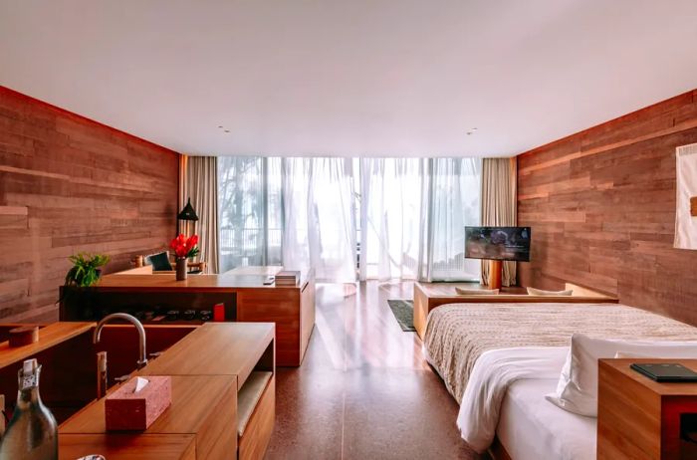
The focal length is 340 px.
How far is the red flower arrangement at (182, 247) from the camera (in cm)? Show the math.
Opposite edges: (169, 246), (198, 246)
Real span ~ 26.7 cm
Span in the image = 198 - 169 = 29 px
Distance = focal length * real span / span in the image = 340 * 26.7 / 29 = 313.0 cm
